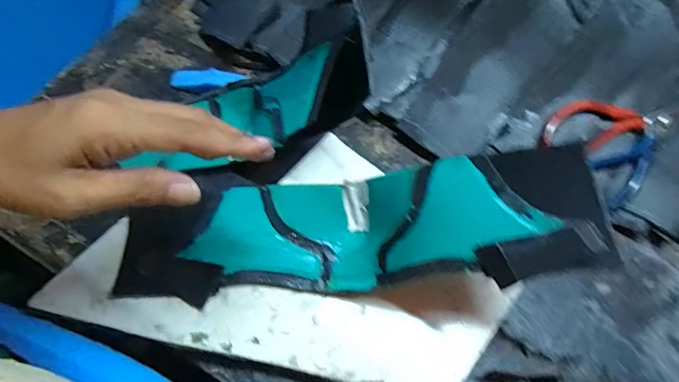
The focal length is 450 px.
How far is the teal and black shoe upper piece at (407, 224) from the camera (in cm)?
34.6
